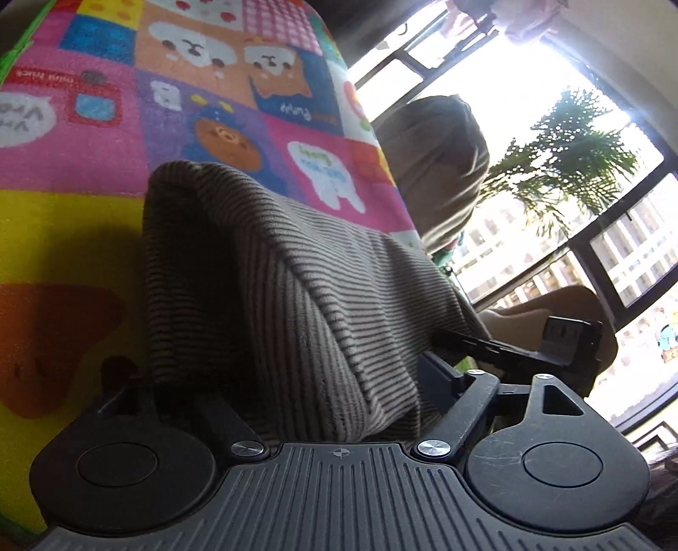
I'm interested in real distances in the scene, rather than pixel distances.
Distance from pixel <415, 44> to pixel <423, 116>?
About 2.39 metres
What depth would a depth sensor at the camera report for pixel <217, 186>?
About 0.11 metres
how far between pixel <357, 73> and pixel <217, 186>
About 3.81 metres
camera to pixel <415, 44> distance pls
About 2.67 metres
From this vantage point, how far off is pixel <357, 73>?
About 3.13 metres
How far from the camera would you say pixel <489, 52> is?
About 2.17 metres
